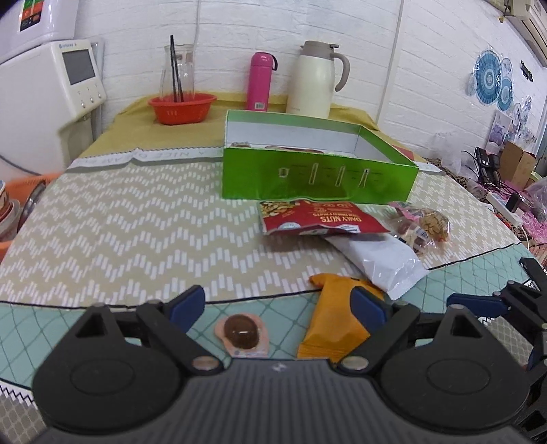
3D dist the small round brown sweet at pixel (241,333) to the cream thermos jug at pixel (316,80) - 67.8 cm
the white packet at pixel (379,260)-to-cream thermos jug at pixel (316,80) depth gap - 40.0 cm
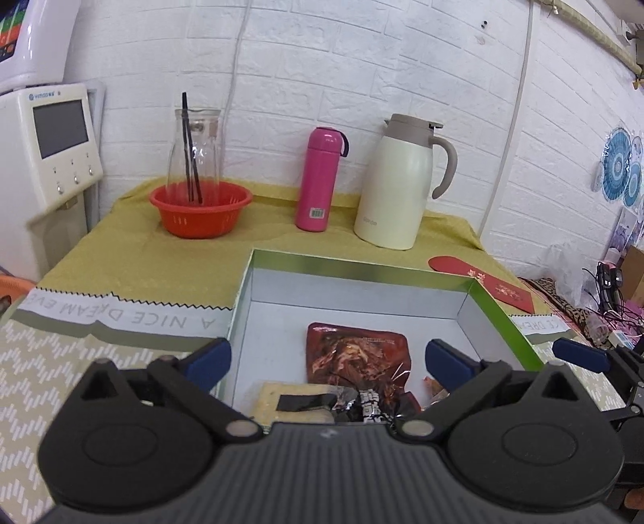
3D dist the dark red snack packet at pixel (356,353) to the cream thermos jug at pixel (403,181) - 36.1 cm
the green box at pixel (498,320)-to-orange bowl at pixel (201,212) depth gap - 10.9 cm
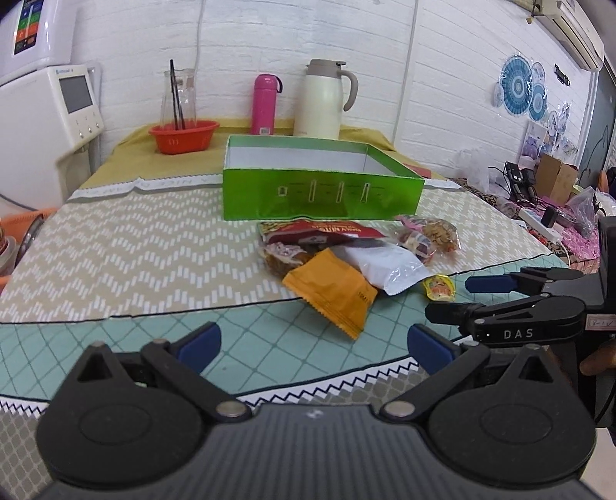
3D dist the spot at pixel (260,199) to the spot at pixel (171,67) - 45.9 cm
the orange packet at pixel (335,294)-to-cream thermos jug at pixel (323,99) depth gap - 47.9 cm
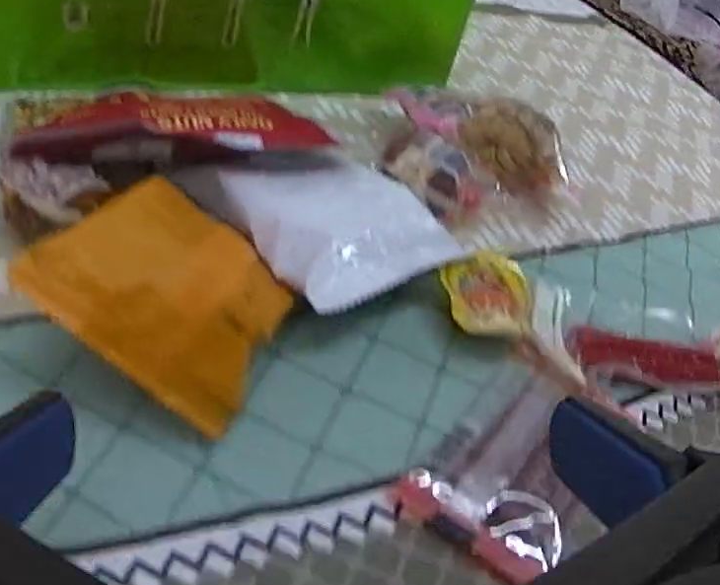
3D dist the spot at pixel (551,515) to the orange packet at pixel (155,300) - 13.2 cm
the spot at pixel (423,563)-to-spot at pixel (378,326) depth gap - 6.6 cm
